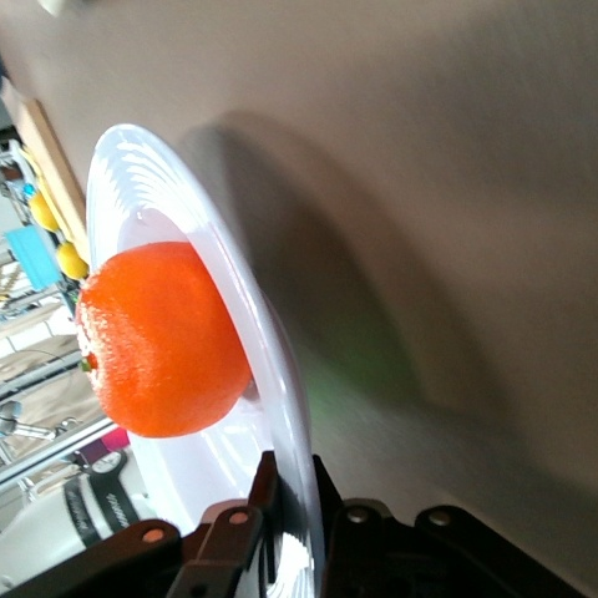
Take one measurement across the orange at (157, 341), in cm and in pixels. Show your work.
Actual size ≈ 6.7 cm
Edges: (124, 252), (191, 431)
Size in the image = √((191 − 124)² + (431 − 252)²) = 191 px
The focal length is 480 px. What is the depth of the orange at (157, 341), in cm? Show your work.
Distance = focal length × actual size ÷ size in the image = 480 × 6.7 ÷ 191 = 16.8 cm
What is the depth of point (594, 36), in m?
0.067
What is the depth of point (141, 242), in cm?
21.3
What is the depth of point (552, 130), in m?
0.077
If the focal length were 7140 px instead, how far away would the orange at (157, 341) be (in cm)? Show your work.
Distance = focal length × actual size ÷ size in the image = 7140 × 6.7 ÷ 191 = 250.5 cm
